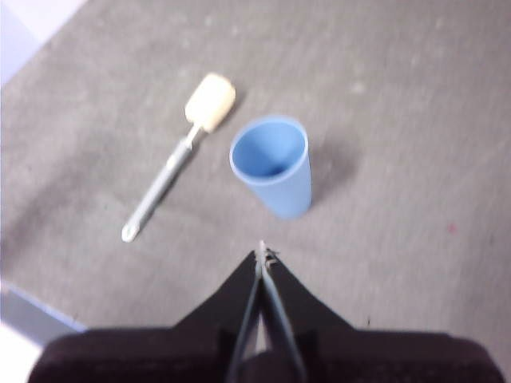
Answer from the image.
From the viewpoint of someone standing in front of the camera but facing away from the lens, on which side, right or left, does the cup sit relative to the grey handle? Right
Seen from in front of a backlit sign showing this photo, does the grey handle appear to the right or left of the cup? Left
